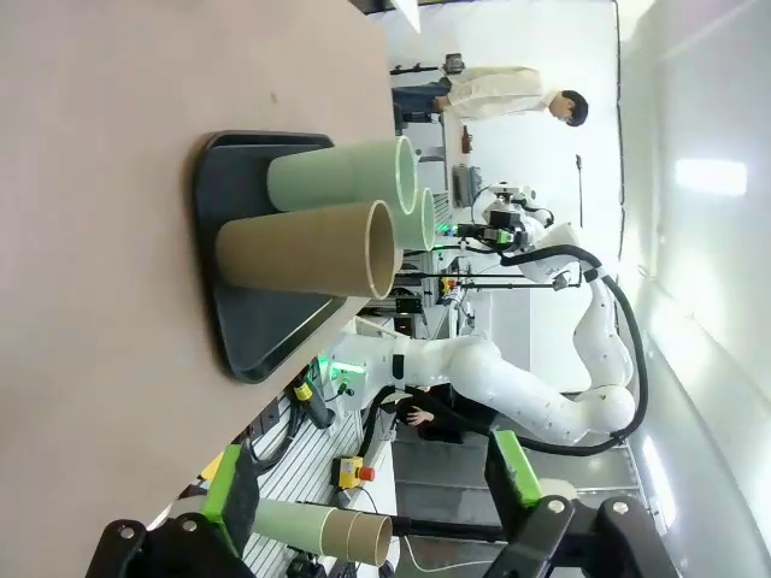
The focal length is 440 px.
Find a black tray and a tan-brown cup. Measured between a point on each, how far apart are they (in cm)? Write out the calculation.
Black tray: pixel (260, 325), depth: about 47.5 cm
Tan-brown cup: pixel (335, 249), depth: about 34.9 cm
Difference across the image: about 11.9 cm
Depth difference = 47.5 - 34.9 = 12.6 cm
Total distance = sqrt(difference across the image^2 + depth difference^2) = sqrt(11.9^2 + 12.6^2) = 17.3 cm
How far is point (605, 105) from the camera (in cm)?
291.5
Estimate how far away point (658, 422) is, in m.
2.933
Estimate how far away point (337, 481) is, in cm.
104.2
